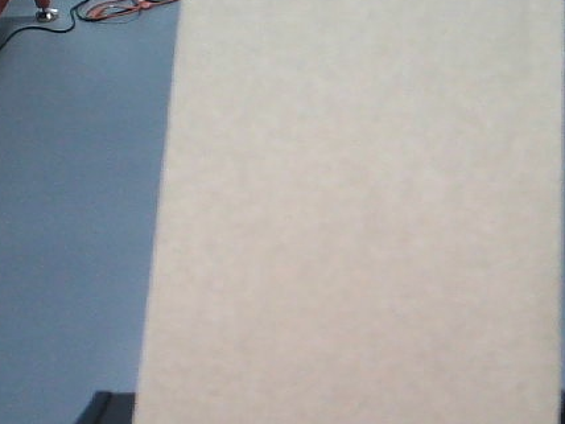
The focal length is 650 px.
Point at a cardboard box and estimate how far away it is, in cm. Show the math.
Location: (345, 278)
Opposite edges: (152, 273), (560, 279)
Apparent size = sqrt((560 - 152)**2 + (279 - 273)**2) = 408 px
True size ~ 4.9 cm
Distance = focal length * true size / apparent size = 650 * 4.9 / 408 = 7.8 cm
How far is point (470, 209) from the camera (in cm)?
7.9
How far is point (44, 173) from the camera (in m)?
1.586
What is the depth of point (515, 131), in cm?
8.1
